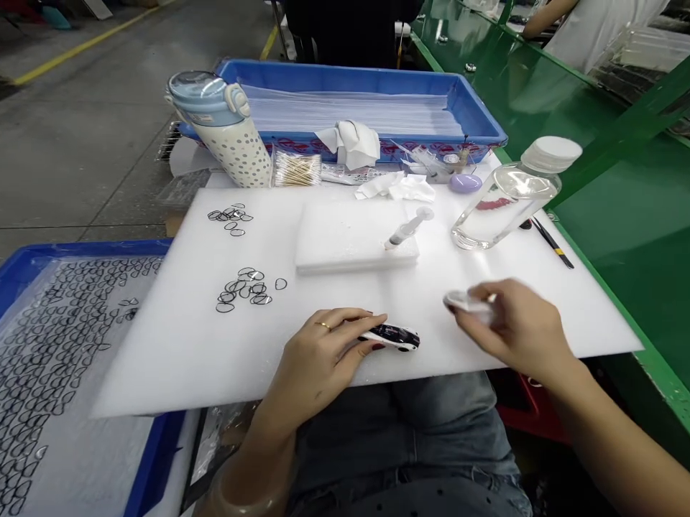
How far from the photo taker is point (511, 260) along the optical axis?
298mm

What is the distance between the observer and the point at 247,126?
0.34 meters

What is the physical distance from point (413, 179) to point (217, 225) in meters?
0.32

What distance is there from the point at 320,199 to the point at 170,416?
0.48 meters

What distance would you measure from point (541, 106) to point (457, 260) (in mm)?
1916

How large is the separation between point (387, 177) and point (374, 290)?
0.821 ft

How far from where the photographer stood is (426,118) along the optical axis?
532 mm

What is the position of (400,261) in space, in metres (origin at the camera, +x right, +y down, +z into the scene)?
(0.070, 0.005, 0.276)

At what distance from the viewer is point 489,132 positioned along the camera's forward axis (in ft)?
1.34

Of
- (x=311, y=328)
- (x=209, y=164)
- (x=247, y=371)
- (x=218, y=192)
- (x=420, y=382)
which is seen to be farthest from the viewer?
(x=209, y=164)

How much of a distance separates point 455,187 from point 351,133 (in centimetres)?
20.5

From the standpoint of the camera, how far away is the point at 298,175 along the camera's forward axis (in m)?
0.41

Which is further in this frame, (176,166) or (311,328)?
(176,166)

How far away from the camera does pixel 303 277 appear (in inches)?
11.97

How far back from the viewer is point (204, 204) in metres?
0.39

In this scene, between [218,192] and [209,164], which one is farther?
[209,164]

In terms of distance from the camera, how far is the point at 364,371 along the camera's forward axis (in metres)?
0.23

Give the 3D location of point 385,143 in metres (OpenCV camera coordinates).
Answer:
(0.073, -0.270, 0.398)

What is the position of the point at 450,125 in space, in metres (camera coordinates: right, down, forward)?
(0.251, -0.417, 0.506)

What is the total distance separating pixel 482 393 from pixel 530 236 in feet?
1.10

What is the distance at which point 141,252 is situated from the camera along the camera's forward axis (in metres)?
0.61

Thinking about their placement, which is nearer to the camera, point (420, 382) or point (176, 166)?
point (420, 382)

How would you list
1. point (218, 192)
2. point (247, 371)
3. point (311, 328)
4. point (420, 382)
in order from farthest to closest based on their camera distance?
1. point (218, 192)
2. point (420, 382)
3. point (247, 371)
4. point (311, 328)
